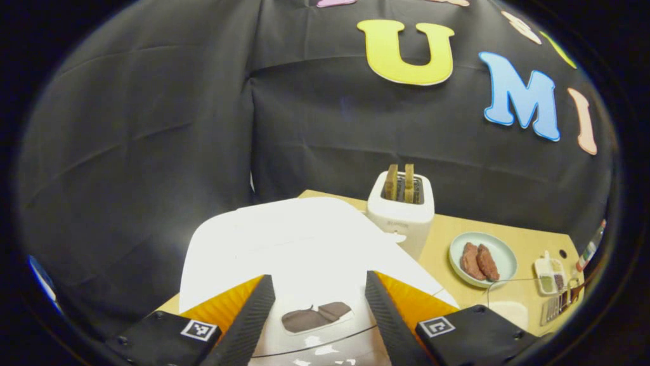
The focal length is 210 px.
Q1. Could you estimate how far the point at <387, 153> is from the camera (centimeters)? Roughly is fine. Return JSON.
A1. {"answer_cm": 70}

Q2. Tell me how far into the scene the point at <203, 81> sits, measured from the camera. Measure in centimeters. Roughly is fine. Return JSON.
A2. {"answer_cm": 60}

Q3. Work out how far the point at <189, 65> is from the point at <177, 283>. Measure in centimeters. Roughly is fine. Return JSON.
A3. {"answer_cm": 106}

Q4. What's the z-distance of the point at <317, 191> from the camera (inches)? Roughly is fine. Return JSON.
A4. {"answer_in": 35}

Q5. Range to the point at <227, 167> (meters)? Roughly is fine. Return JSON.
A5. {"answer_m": 0.82}

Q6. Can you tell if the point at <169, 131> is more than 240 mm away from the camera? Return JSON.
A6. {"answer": true}

